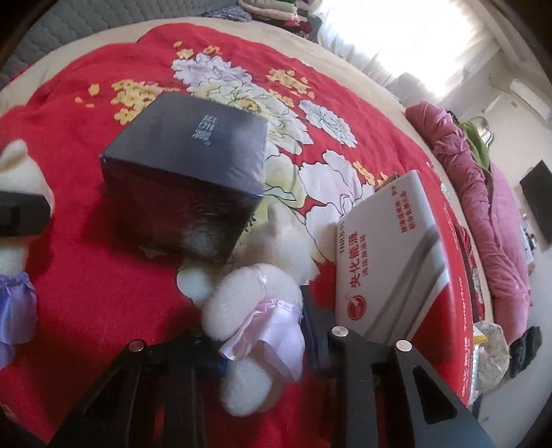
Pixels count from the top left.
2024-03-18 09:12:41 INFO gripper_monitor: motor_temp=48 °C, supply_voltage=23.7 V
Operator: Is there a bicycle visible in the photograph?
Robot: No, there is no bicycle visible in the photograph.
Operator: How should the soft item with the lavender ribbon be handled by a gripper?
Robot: It should be grasped gently around its soft body, taking care not to snag or pull the ribbon.
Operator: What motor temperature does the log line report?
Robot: 48 °C
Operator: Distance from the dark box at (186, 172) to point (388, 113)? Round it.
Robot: Approx. 84 centimeters
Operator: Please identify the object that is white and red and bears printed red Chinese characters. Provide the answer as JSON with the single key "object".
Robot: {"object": "box"}
